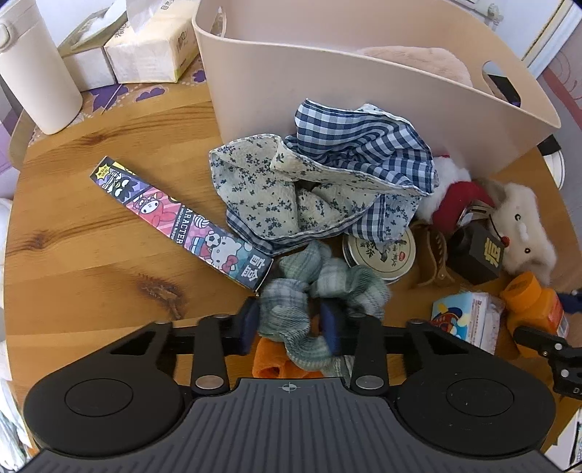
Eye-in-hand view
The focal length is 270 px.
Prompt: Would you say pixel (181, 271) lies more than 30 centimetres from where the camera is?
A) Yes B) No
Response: B

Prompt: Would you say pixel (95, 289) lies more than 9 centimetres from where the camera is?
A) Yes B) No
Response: A

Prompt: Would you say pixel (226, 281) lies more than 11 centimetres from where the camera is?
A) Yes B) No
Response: A

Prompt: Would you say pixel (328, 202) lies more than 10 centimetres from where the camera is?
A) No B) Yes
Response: B

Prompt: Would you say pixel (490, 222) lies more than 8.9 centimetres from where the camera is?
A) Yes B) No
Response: A

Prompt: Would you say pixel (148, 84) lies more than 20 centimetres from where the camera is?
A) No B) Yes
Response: B

